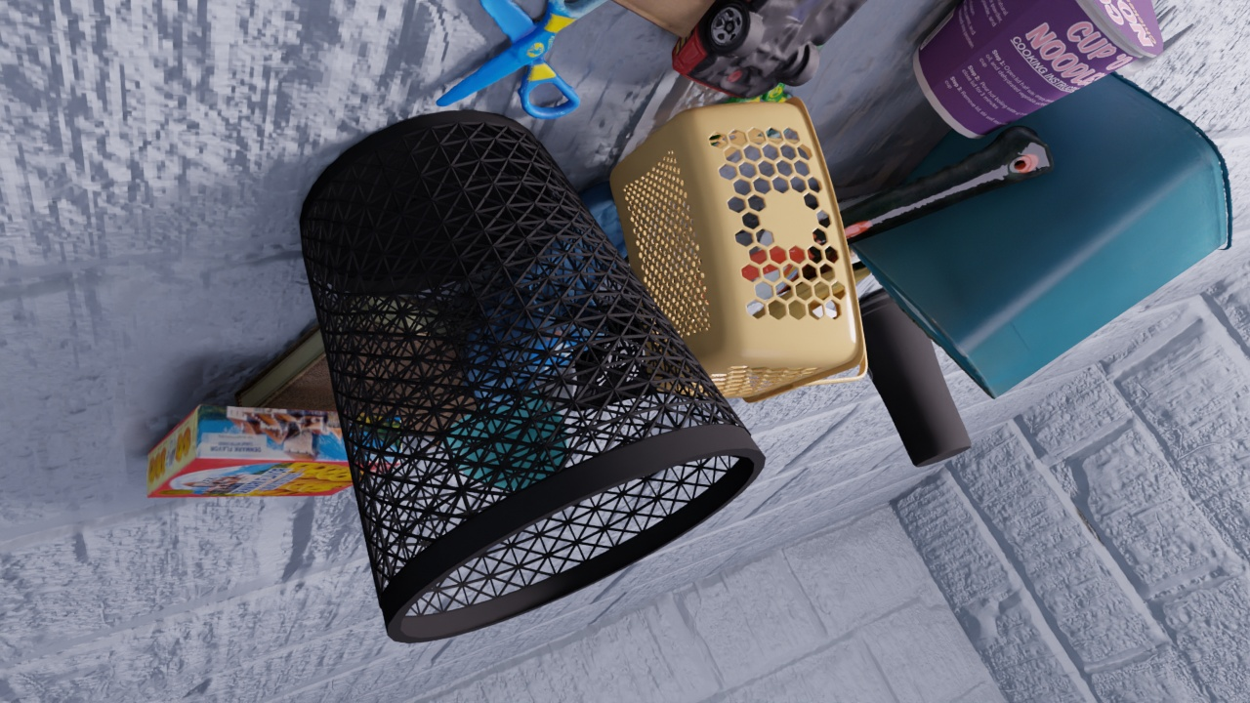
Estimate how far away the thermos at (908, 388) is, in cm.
112.1
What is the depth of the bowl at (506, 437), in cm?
85.9
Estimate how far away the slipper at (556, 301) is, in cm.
67.3
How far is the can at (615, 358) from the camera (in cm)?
82.5
